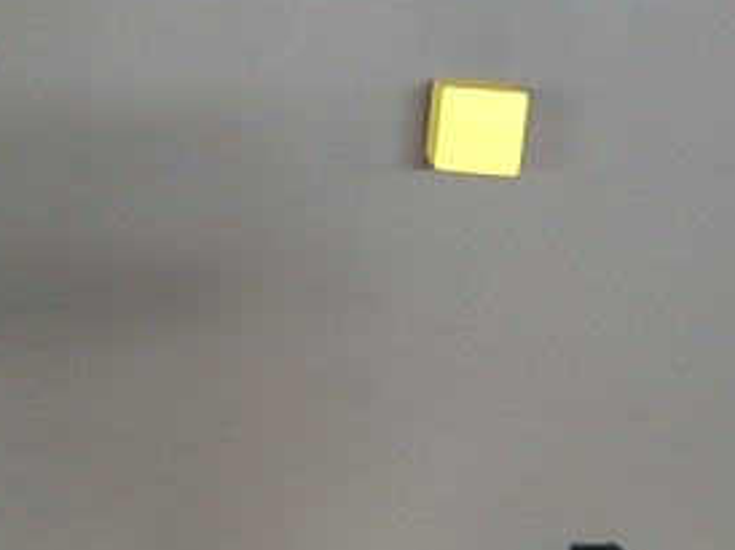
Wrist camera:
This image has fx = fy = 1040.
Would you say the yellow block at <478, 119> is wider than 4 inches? no
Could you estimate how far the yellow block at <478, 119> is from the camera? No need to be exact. I'd say 60 centimetres.
